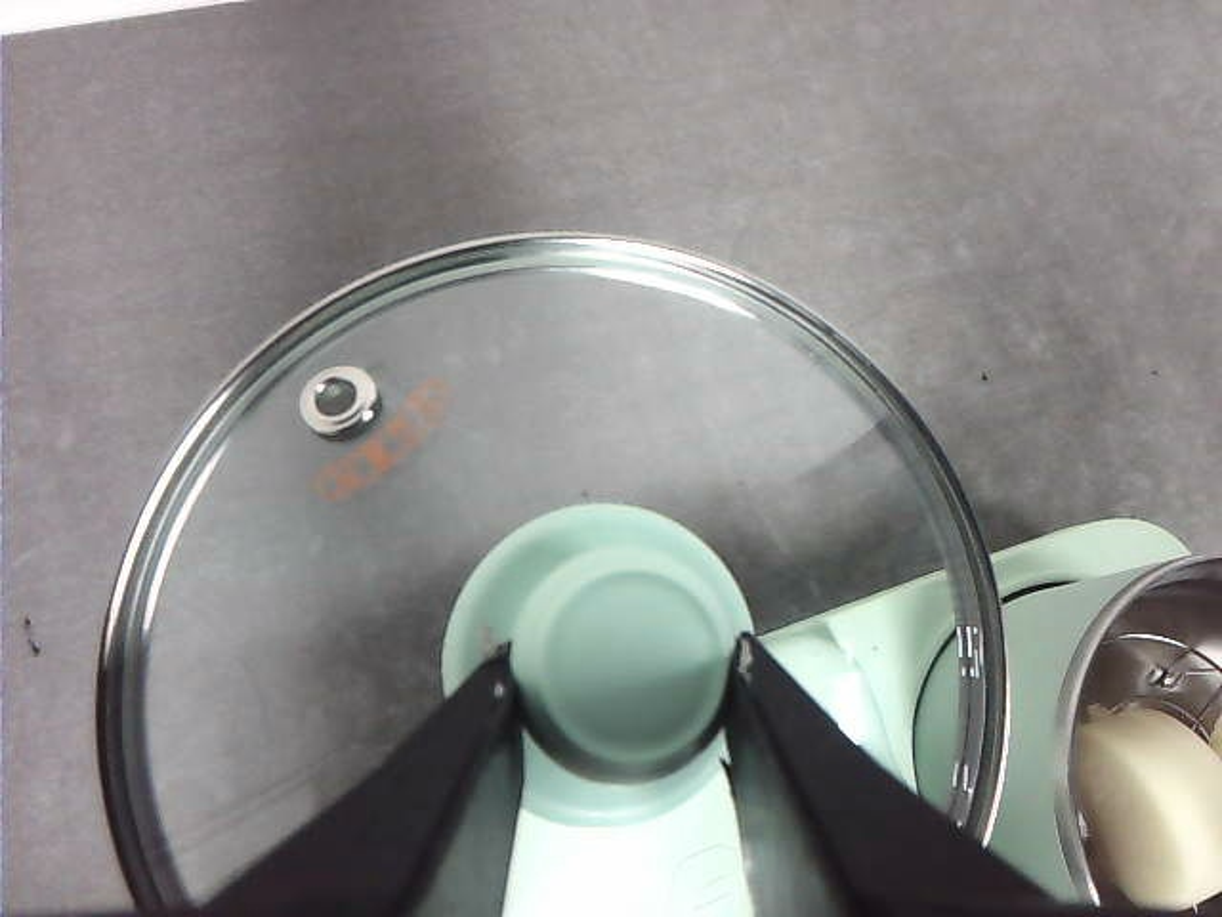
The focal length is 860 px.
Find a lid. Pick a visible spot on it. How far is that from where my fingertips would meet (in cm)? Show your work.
Where the fingertips would meet: pixel (632, 667), depth ≈ 12.3 cm
Lid: pixel (485, 386), depth ≈ 41.3 cm
Ahead = object depth - fingertip depth = 41.3 - 12.3 = 29.0 cm
Right of the fingertips ≈ -6.7 cm
Down from the fingertips ≈ -6.4 cm
Straight-line distance = √(ahead² + right² + down²) = √(29.0² + (-6.7)² + (-6.4)²) = 30.4 cm
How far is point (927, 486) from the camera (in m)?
0.164
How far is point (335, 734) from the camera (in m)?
0.361
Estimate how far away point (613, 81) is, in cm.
46.5
